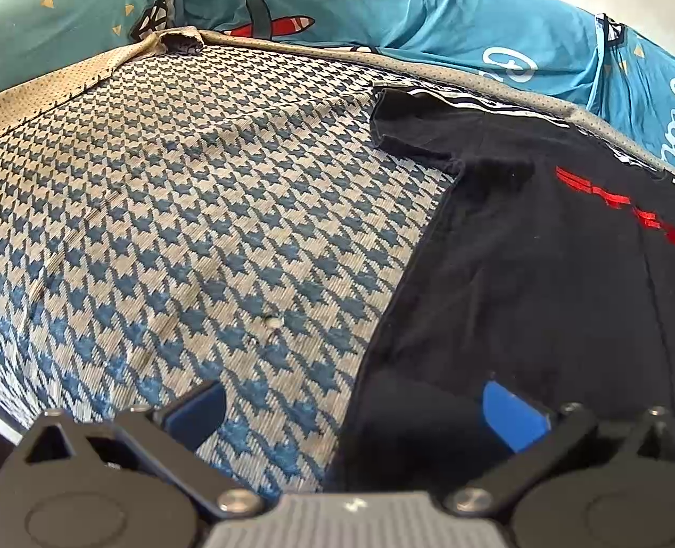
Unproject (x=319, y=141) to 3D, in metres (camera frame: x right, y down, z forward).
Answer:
(-0.016, -0.115, 0.330)

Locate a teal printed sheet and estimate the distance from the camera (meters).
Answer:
(399,9), 0.462 meters

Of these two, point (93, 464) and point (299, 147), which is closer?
point (93, 464)

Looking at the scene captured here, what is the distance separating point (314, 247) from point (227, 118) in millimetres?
190

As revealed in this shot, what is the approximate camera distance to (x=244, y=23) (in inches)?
20.62

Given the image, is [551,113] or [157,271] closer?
[157,271]

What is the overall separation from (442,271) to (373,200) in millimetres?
81

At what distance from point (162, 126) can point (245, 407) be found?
0.916 ft

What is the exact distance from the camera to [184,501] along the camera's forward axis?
59 millimetres

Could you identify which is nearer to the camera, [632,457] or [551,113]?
[632,457]

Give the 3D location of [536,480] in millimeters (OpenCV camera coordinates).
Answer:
(39, 41, 64)

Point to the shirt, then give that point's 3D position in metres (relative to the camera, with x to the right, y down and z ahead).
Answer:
(559, 285), at (0.143, 0.007, 0.228)

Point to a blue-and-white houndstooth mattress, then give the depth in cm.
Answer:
(175, 221), 23.9 cm

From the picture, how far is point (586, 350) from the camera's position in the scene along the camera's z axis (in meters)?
0.19

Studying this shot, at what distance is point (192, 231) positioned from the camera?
235 millimetres

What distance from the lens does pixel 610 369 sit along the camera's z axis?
18.6cm

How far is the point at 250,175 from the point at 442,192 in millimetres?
148

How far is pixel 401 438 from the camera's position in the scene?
15.1 centimetres

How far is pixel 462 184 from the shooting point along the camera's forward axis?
11.21 inches

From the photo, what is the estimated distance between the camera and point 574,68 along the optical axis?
0.42 metres
